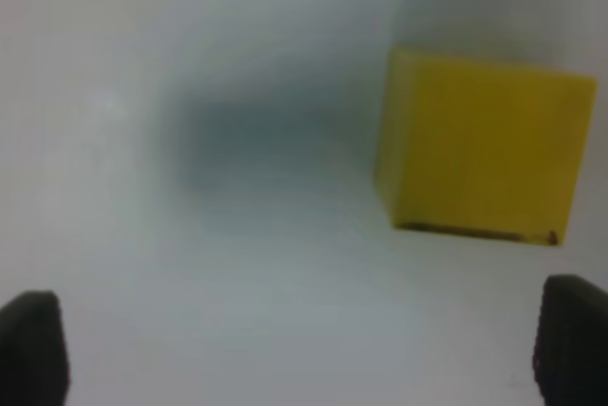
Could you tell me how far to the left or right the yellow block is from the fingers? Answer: right 0.044 meters
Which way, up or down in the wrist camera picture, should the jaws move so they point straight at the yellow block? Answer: up
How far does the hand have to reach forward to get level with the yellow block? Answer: roughly 0.029 meters
